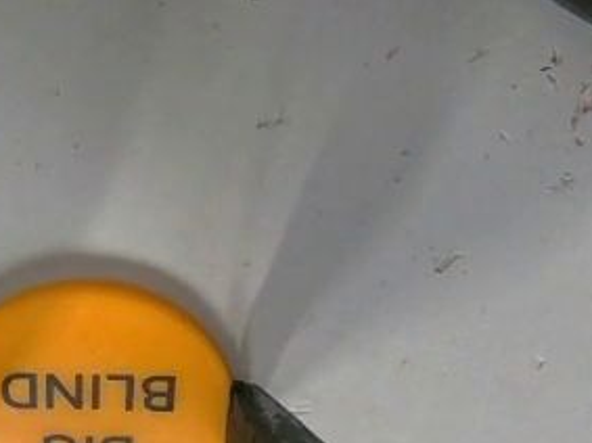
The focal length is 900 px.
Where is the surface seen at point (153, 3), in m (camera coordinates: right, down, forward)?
(-0.019, -0.029, 0.122)

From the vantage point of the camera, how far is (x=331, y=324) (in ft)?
0.483

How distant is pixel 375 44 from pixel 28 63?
4.8cm

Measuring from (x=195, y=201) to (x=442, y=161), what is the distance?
3.6 cm

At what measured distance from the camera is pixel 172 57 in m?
0.126

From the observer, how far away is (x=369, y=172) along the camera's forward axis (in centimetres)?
13.8

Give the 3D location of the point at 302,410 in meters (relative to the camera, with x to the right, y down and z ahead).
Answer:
(0.001, 0.032, 0.153)

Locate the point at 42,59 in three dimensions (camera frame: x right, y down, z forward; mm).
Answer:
(-35, -23, 122)

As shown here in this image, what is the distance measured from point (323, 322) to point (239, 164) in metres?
0.030

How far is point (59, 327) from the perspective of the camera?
13.5 cm

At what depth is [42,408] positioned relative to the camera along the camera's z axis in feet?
0.449

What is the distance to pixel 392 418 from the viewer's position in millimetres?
157

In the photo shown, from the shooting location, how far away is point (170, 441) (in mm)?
144

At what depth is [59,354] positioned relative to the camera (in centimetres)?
13.5

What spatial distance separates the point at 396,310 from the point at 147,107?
5.2cm

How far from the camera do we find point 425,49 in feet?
0.434

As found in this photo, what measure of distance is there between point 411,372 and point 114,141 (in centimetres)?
6.3

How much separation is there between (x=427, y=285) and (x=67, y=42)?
0.067m
